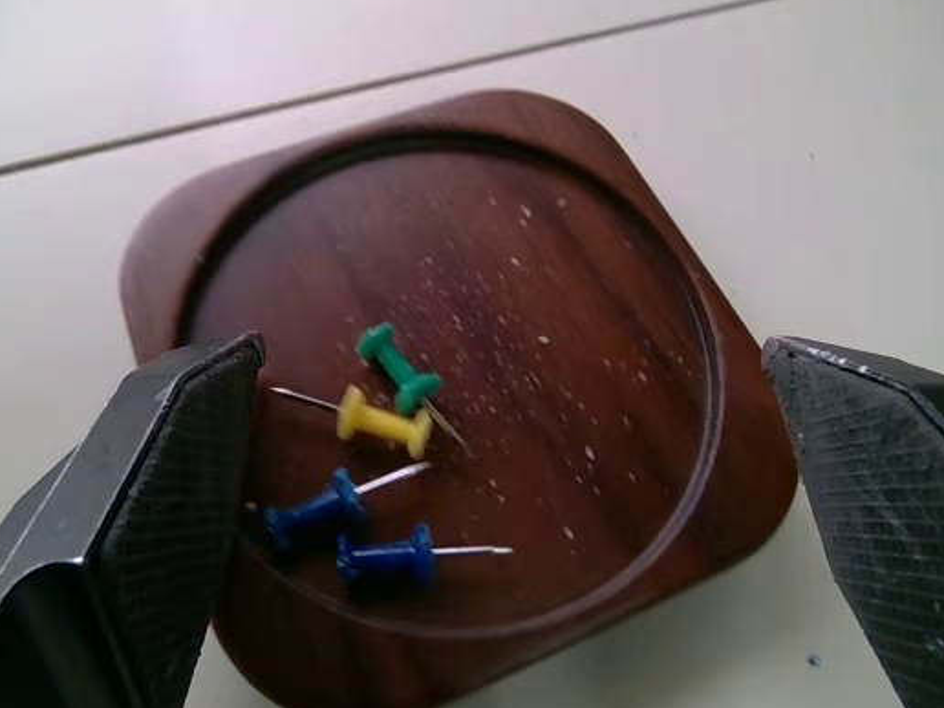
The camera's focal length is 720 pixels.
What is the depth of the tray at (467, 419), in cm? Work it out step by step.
Actual span ≈ 10.4 cm
Opposite edges: (380, 122), (537, 657)
Apparent span = sqrt((537 - 380)^2 + (657 - 122)^2) = 558 px
Depth = focal length * actual span / apparent span = 720 * 10.4 / 558 = 13.4 cm
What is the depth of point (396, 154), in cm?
15.2
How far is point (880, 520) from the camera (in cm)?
7.4
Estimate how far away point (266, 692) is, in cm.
10.1
